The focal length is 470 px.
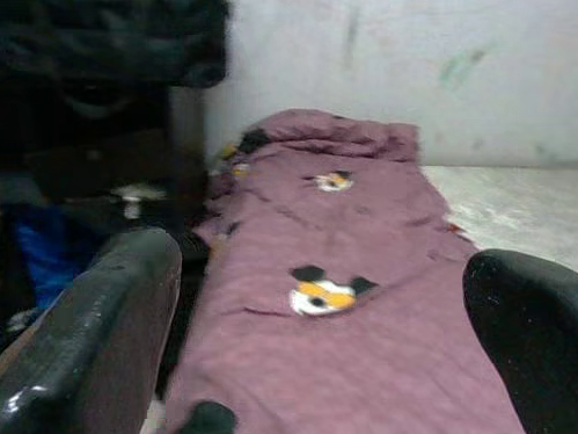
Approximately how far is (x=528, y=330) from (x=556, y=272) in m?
0.011

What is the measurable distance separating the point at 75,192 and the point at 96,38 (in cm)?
32.9

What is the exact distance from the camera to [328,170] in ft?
3.862

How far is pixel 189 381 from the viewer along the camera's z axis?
0.537 meters

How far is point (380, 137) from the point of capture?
4.171 feet

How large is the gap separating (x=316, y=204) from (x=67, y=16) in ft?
1.898

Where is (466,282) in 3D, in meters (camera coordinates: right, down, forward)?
(0.040, 0.015, 0.104)

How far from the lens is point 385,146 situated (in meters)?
1.270

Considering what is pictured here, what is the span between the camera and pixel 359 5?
1.262 m

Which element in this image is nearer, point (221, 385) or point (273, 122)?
point (221, 385)

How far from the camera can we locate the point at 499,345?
0.089 m

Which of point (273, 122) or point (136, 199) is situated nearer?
point (136, 199)

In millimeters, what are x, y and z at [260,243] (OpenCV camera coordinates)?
(-50, 46, 822)

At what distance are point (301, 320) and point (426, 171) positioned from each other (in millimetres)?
844

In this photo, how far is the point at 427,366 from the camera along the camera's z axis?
52.8 centimetres

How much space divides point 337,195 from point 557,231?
1.497 ft

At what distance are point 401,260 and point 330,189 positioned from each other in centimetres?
33.2

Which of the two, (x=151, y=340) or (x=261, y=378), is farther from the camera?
(x=261, y=378)

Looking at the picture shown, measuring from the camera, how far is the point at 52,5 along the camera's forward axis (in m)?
0.870

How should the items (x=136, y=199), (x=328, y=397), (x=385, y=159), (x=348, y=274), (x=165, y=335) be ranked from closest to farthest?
(x=165, y=335) → (x=328, y=397) → (x=348, y=274) → (x=136, y=199) → (x=385, y=159)

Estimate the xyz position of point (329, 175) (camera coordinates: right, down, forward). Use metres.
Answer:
(0.099, -0.099, 1.141)

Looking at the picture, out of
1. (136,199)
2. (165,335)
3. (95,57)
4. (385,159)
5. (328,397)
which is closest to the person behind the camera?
(165,335)

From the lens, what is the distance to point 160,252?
91 millimetres
